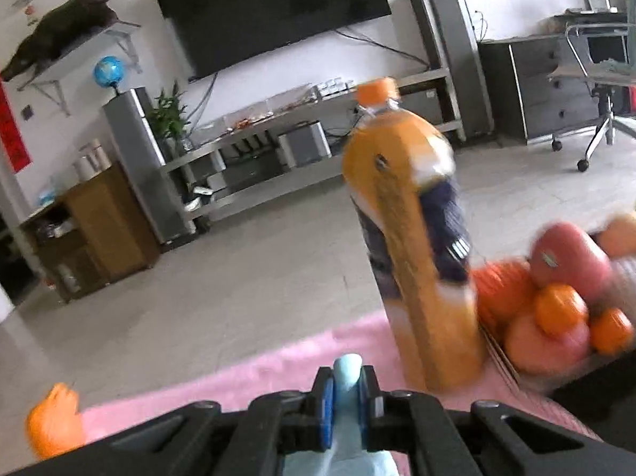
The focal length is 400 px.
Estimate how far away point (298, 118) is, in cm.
204.2
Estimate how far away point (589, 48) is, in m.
1.63
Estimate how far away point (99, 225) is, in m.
1.92
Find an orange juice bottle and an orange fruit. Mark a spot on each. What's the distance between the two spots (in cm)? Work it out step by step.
Orange juice bottle: pixel (399, 163), depth ≈ 26.0 cm
Orange fruit: pixel (559, 307), depth ≈ 30.2 cm
Gap in the image plane ≈ 17.6 cm
Depth gap = 30.2 - 26.0 = 4.2 cm
Straight-line distance = √(gap in the image plane² + depth gap²) = √(17.6² + 4.2²) = 18.1 cm
